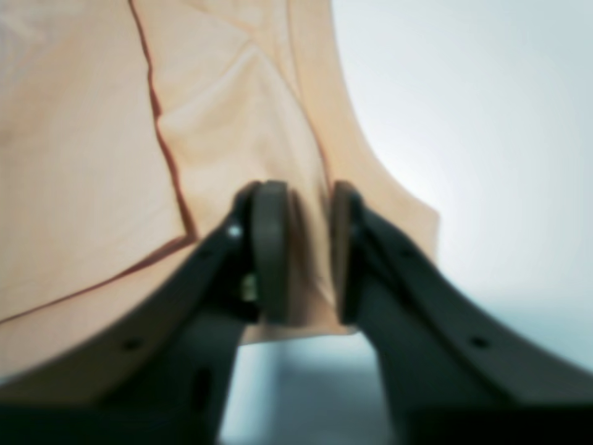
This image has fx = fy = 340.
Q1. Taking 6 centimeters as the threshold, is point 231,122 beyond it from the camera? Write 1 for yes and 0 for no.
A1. 1

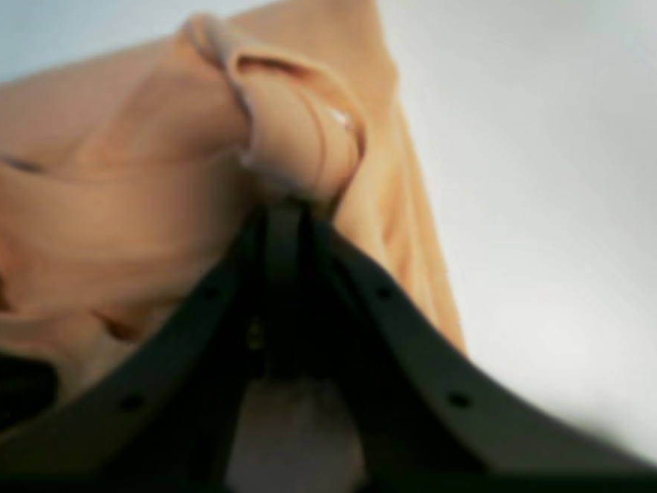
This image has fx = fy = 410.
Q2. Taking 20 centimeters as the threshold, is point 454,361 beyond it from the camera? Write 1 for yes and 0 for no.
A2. 0

